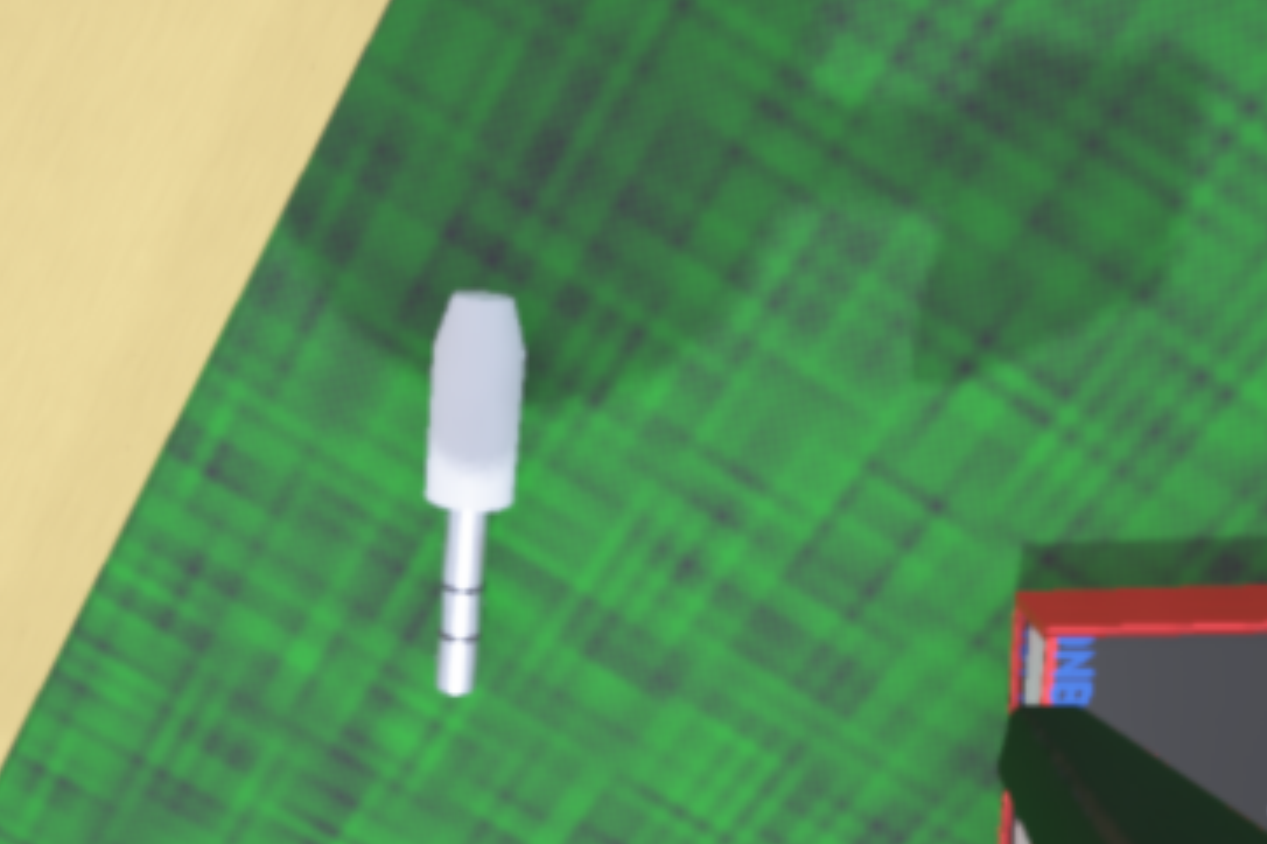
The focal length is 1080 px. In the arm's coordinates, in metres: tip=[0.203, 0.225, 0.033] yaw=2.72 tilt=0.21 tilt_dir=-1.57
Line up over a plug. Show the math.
Plug: pixel (470, 464)
Where the gripper would land: (520, 544)
Error right in the picture ≈ -0.005 m
Error up in the picture ≈ 0.016 m
Picture right, in the arm's axes = (cos(yaw), sin(yaw)) = (cos(2.72), sin(2.72)) = (-0.912, 0.409)
Picture up, in the arm's axes = (-sin(yaw), cos(yaw)) = (-0.409, -0.912)
Move = error right × picture right + error up × picture up = -0.005 × (-0.912, 0.409) + 0.016 × (-0.409, -0.912) = (-0.002, -0.017) m
Target = tip + move = (0.203, 0.225) + (-0.002, -0.017) = (0.201, 0.208) m
Length of the move = √((-0.002)² + (-0.017)²) = 0.017 m
Lined up already (within 0.02 m)? 0.017 < 0.02, so yes
